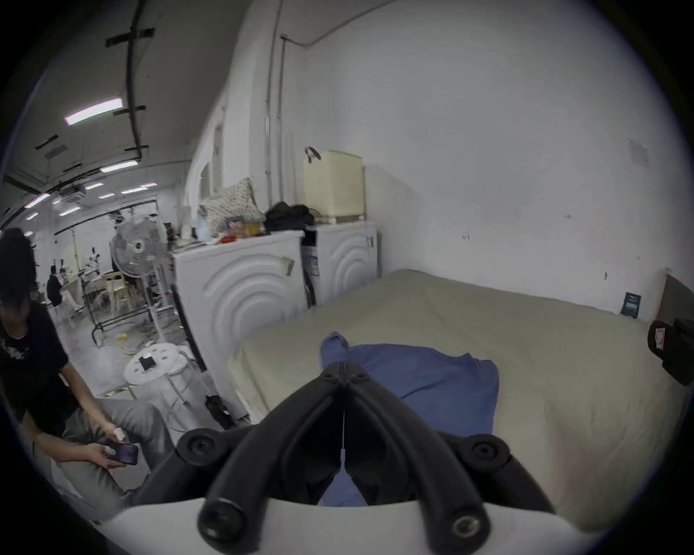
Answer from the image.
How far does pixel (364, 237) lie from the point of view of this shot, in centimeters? 127.1
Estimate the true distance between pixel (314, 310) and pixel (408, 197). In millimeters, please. 975
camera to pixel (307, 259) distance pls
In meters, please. 1.046
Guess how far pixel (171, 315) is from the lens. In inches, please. 88.9
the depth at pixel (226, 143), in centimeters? 161.0
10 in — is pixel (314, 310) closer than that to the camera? No
